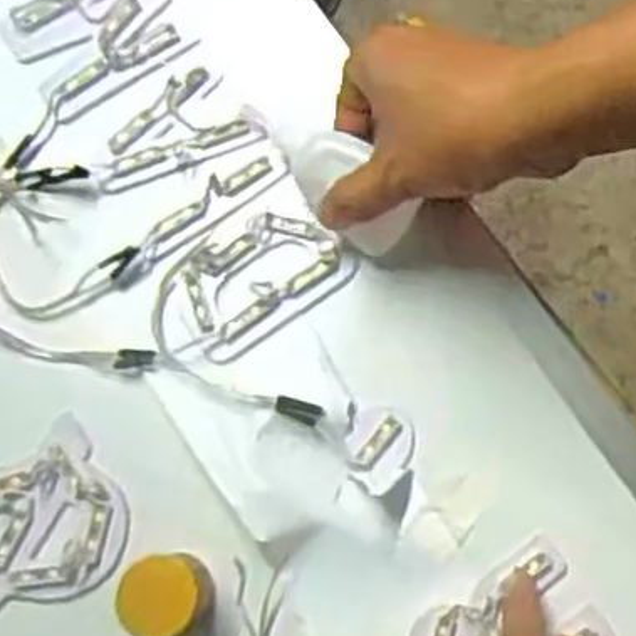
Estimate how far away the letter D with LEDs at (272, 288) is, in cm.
52.1
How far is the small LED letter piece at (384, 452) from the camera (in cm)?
49.5
